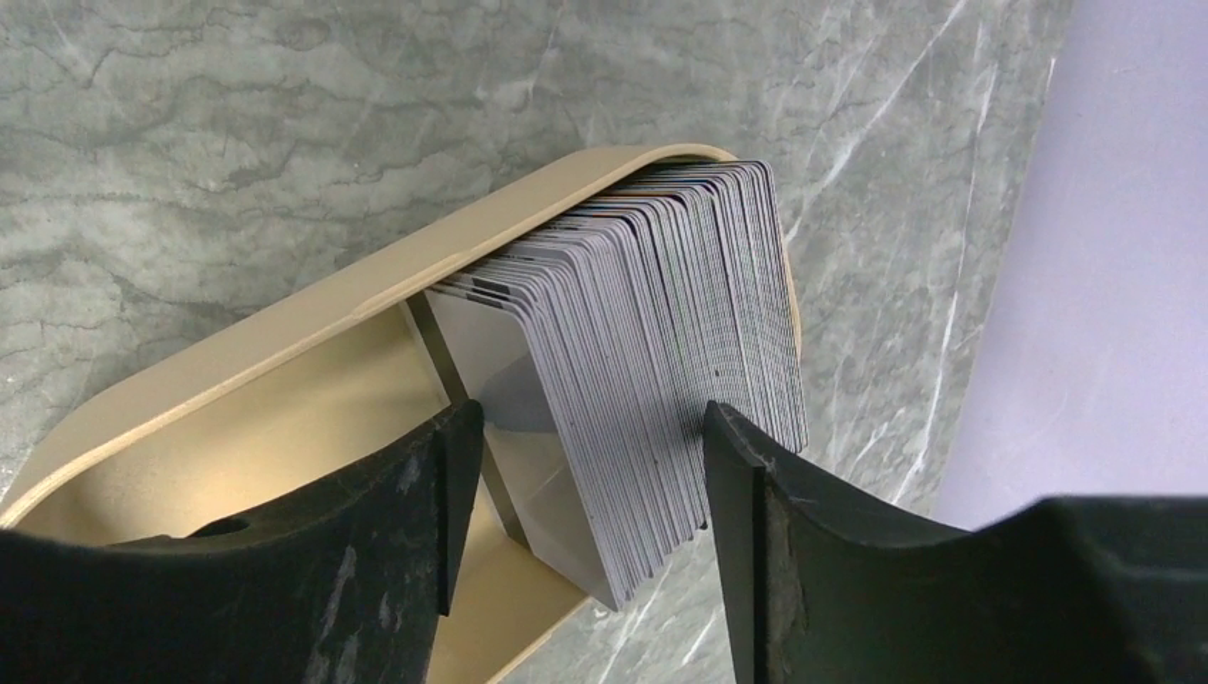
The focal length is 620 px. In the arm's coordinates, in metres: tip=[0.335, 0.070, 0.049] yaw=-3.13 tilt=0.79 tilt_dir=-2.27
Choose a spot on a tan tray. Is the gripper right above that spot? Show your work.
Tan tray: at (308, 385)
Spot straight below the gripper: (591, 416)
Offset right in the picture: about -0.056 m
Offset up in the picture: about 0.007 m
Picture right, in the arm's axes = (cos(yaw), sin(yaw)) = (cos(-3.13), sin(-3.13)) = (-1.000, -0.012)
Picture up, in the arm's axes = (-sin(yaw), cos(yaw)) = (0.012, -1.000)
Move = offset right * picture right + offset up * picture up = -0.056 * (-1.000, -0.012) + 0.007 * (0.012, -1.000) = (0.056, -0.006) m
Goal = tip + move = (0.335, 0.070) + (0.056, -0.006) = (0.391, 0.064) m
Distance to move = sqrt(0.056^2 + (-0.006)^2) = 0.056 m
Lined up (within 0.02 m)? 0.056 >= 0.02, so no
